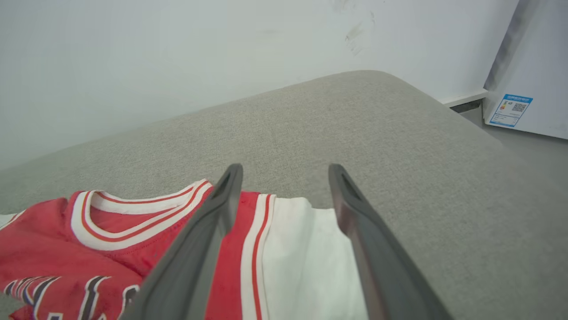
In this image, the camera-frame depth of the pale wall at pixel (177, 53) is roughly 48.7cm.
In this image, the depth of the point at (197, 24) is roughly 46.1cm.
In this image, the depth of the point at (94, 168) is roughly 31.8cm.
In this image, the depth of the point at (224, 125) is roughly 34.6cm.
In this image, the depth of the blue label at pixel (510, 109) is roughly 62.0cm.
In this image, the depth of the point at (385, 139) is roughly 26.7cm.
